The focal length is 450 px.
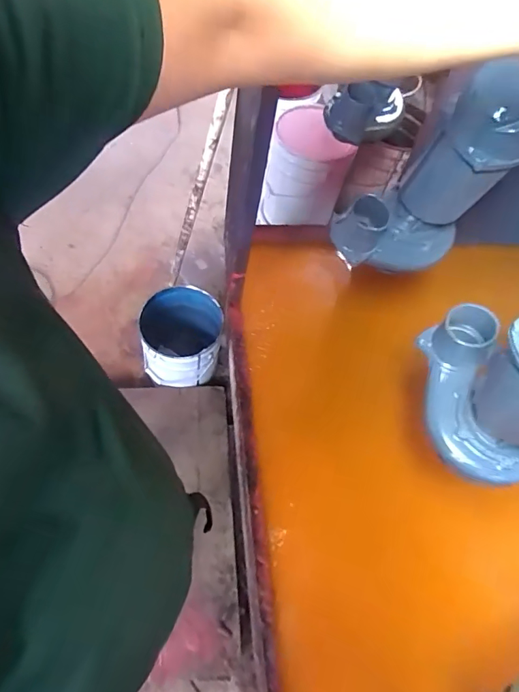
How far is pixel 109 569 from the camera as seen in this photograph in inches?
13.55

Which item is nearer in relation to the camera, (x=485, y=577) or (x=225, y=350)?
(x=485, y=577)

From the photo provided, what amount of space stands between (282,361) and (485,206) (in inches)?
36.01

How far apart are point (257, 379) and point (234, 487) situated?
17.38 inches

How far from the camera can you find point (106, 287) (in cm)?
200.5

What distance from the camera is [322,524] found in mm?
1225

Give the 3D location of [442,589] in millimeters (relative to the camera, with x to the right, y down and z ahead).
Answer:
(421, 564, 1089)

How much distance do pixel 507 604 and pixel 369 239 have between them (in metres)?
0.889

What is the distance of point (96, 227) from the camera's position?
2.153 m

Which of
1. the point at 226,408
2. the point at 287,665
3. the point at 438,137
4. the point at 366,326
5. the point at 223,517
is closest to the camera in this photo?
the point at 438,137

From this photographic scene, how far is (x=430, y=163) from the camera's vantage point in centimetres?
75.4

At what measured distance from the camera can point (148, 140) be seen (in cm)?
239.0

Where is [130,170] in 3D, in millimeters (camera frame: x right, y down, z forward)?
(-682, -925, 2351)

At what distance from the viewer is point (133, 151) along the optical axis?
2.375 meters

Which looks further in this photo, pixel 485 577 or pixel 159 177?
pixel 159 177

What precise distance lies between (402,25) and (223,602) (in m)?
1.480

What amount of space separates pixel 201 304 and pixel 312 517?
802 millimetres

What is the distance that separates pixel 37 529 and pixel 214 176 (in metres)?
2.291

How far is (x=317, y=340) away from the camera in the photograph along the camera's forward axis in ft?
4.335

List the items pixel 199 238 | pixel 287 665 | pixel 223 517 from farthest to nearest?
1. pixel 199 238
2. pixel 223 517
3. pixel 287 665

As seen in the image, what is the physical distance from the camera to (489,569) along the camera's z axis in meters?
1.097

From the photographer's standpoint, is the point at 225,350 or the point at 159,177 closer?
the point at 225,350

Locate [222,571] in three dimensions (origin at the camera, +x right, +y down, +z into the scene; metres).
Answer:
(-0.116, 0.695, 1.397)
